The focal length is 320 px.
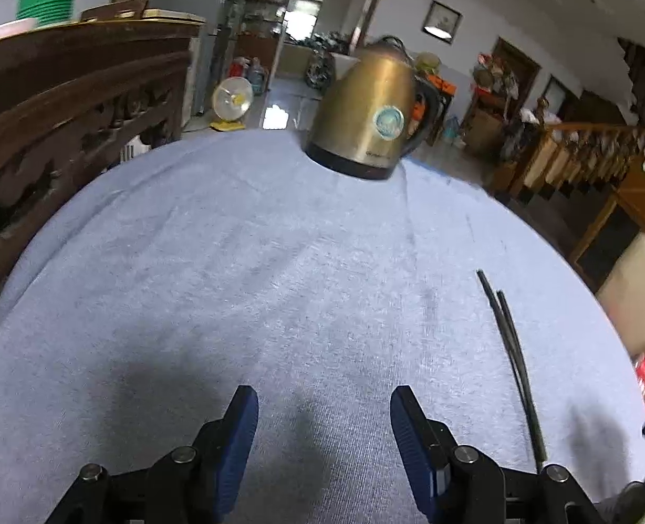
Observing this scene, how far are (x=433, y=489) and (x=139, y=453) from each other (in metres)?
0.154

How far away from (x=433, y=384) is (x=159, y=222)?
28.5 centimetres

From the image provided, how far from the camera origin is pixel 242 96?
2166 millimetres

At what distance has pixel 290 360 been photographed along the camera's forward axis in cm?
20.9

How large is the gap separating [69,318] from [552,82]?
6413 millimetres

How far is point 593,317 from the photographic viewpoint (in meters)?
0.410

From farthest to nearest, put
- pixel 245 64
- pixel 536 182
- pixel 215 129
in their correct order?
pixel 245 64 → pixel 536 182 → pixel 215 129

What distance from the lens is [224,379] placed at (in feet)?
0.606

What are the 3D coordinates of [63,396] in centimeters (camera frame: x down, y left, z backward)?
(7.5, 16.2, -13.8)

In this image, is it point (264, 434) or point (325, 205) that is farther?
point (325, 205)

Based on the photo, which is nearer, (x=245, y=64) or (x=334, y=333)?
(x=334, y=333)

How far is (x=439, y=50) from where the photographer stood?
3.706 metres

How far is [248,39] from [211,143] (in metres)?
4.078

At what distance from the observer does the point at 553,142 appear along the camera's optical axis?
2.450m

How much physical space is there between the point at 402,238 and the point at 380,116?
194mm

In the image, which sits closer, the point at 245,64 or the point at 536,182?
the point at 536,182

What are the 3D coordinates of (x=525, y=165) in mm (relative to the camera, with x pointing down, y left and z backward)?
(-1049, -2018, -2693)

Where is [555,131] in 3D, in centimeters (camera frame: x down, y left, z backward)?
(-138.8, -224.9, -237.5)

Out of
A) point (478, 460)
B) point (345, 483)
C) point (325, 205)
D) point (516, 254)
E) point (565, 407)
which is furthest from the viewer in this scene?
point (516, 254)

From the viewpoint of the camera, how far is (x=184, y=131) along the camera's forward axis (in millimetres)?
2132

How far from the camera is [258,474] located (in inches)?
5.66

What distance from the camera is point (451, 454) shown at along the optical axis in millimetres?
70

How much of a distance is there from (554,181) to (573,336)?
3363 mm
